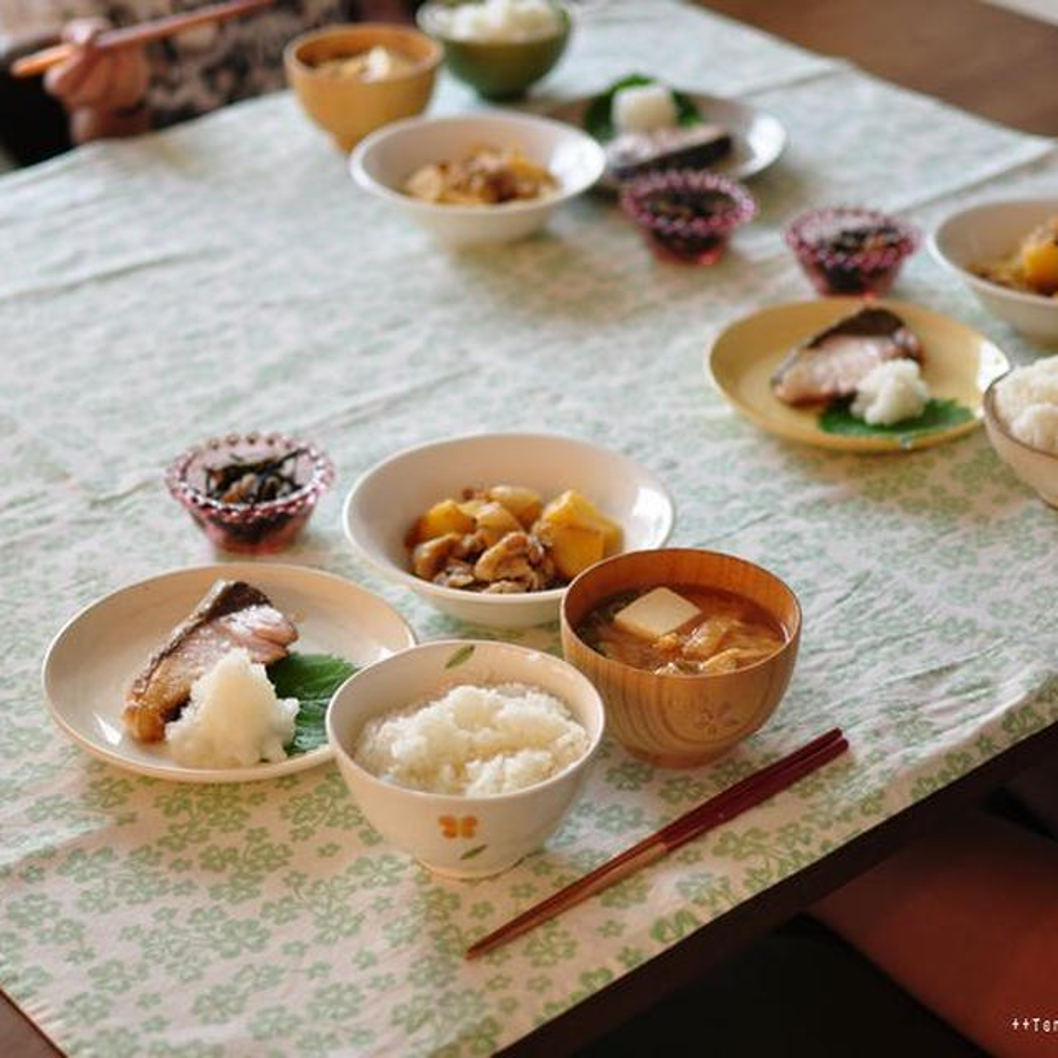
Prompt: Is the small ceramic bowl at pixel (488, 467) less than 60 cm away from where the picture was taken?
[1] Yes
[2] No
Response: [2] No

